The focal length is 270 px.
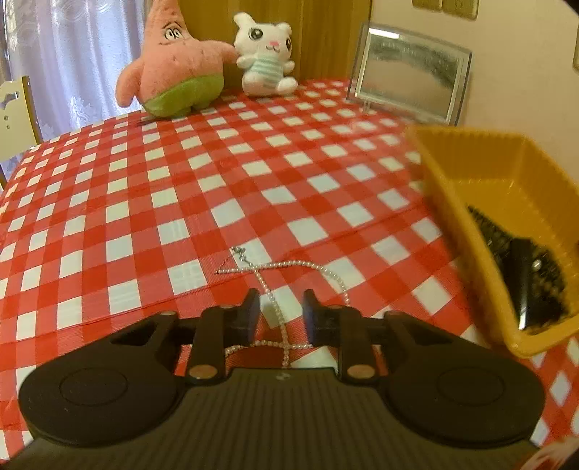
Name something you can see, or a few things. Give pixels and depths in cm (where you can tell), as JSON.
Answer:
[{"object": "thin necklace", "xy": [278, 312]}, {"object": "checked worktop", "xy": [145, 217], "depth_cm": 23.8}]

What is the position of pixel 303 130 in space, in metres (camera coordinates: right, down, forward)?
(0.029, -0.143, 0.374)

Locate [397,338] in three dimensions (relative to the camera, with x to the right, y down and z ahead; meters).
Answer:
(0.036, 0.035, 0.075)

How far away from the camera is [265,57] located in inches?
16.52

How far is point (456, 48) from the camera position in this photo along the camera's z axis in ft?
1.06

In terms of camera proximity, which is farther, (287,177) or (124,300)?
(287,177)

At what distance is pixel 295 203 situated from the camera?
10.11 inches

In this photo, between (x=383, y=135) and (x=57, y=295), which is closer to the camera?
(x=57, y=295)

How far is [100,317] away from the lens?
0.522 ft

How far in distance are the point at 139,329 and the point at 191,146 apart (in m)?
0.30

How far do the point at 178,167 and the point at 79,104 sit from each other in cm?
120.1

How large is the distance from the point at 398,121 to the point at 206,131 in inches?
13.02

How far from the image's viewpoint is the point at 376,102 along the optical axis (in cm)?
43.7

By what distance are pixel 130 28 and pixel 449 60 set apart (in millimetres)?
1268

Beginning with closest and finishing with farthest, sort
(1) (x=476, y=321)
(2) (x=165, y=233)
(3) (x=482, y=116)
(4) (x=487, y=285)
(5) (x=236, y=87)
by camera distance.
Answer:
1. (4) (x=487, y=285)
2. (1) (x=476, y=321)
3. (2) (x=165, y=233)
4. (3) (x=482, y=116)
5. (5) (x=236, y=87)

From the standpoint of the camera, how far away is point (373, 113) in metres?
0.44

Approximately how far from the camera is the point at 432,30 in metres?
0.39

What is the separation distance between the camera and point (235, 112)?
42.2 centimetres
